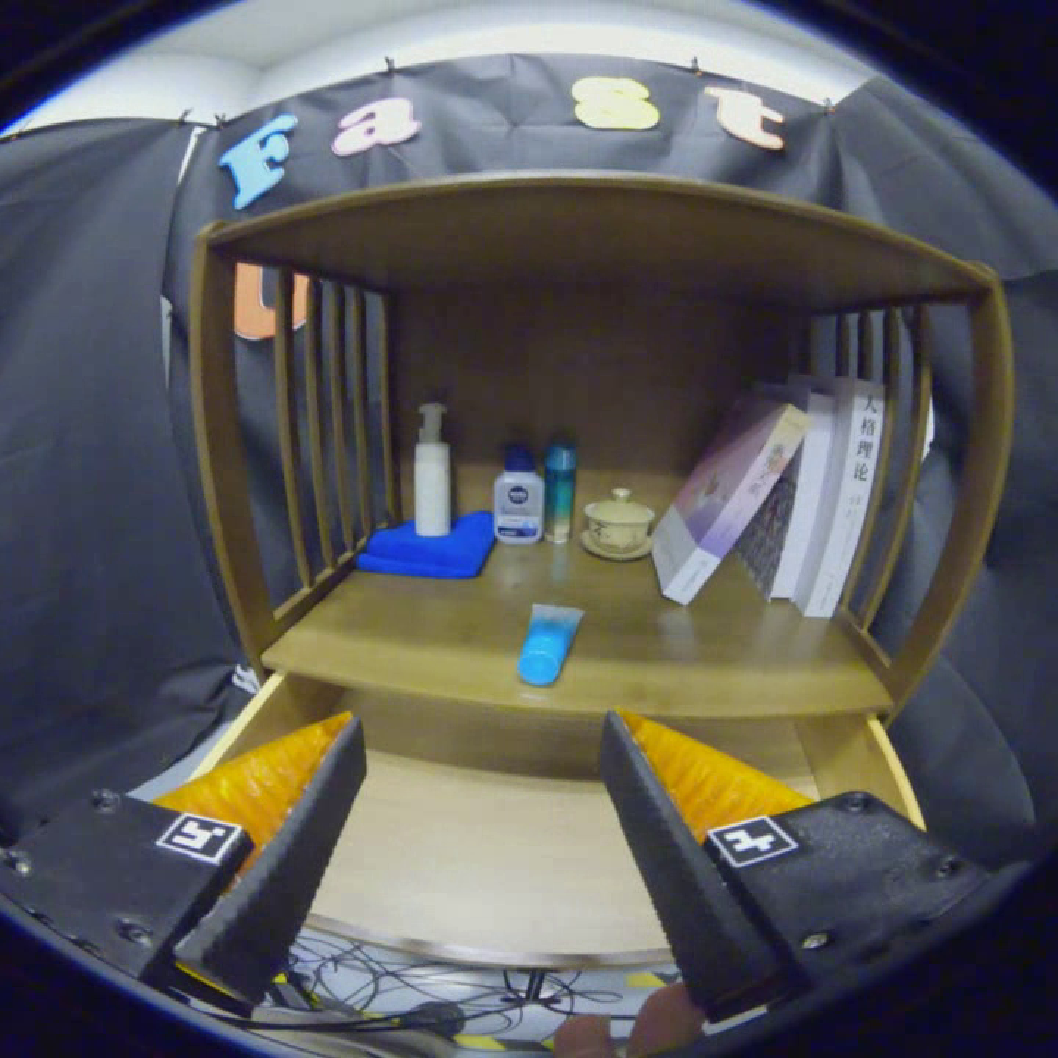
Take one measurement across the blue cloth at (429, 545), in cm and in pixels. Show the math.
True size ≈ 14.5 cm
Edges: (368, 545), (491, 545)
Apparent size = 491 − 368 = 123 px
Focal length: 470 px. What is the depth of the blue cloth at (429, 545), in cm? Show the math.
Depth = focal length × true size ÷ apparent size = 470 × 14.5 ÷ 123 = 55.4 cm
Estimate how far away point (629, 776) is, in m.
0.111
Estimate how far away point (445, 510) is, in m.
0.598
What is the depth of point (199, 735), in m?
1.031
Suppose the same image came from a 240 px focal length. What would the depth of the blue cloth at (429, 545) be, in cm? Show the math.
Depth = focal length × true size ÷ apparent size = 240 × 14.5 ÷ 123 = 28.3 cm
